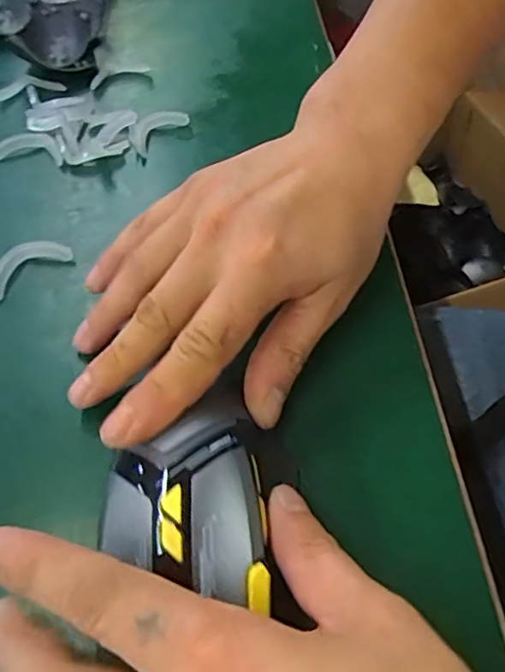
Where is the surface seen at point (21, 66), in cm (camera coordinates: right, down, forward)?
(-17.1, -20.1, 43.6)

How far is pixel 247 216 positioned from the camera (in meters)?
0.26

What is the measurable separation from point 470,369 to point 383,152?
195 millimetres

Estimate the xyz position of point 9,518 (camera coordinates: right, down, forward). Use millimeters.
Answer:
(-316, 235, 833)

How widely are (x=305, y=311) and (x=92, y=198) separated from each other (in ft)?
0.55

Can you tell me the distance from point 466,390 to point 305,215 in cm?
20.8

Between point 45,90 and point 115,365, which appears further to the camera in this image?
point 45,90

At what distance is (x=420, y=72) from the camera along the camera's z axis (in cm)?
28.9

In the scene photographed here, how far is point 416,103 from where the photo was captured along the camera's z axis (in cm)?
28.7

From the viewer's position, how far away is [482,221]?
35.49 inches

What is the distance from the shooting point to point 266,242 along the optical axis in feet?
0.83

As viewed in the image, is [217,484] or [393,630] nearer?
[393,630]

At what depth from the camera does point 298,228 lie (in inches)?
10.20

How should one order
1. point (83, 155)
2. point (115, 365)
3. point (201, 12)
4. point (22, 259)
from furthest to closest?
point (201, 12), point (83, 155), point (22, 259), point (115, 365)

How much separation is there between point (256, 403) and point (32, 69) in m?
0.31

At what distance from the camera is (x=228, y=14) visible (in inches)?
19.40

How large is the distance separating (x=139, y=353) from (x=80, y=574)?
103 mm

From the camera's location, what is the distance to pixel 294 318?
0.903 feet

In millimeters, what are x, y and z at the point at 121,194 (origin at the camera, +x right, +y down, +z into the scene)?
(-81, -89, 373)

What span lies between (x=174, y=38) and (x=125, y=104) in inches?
4.18

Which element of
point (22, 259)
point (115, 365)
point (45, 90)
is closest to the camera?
point (115, 365)

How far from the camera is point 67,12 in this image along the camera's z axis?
0.45 m

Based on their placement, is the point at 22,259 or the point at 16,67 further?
the point at 16,67
